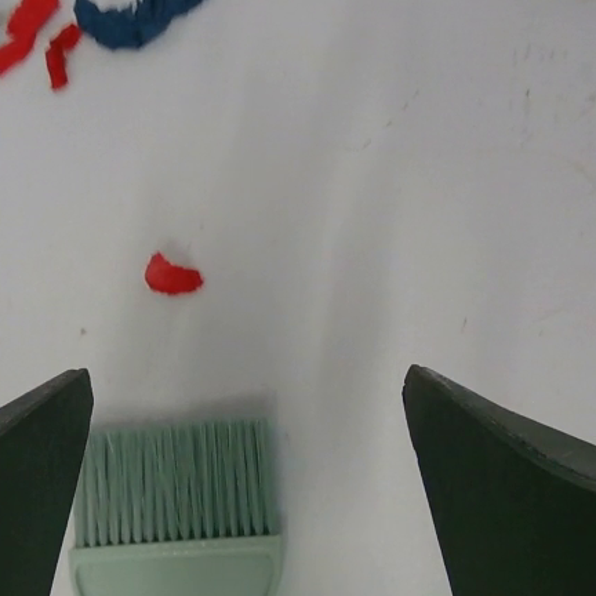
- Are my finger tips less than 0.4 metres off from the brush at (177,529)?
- yes
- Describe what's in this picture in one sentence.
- A pale green brush with green bristles lies between two dark gripper fingers on a whitish surface, with a few red scraps and a blue piece further away.
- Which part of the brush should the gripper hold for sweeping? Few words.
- The solid part, not the bristles
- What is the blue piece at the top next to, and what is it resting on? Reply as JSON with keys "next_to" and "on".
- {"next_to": "red pieces", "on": "white surface"}
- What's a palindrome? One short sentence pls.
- It's a word or phrase that reads the same forwards and backwards.
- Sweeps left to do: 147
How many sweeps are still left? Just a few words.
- 147 sweeps
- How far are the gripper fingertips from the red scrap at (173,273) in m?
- approximately 0.189 metres
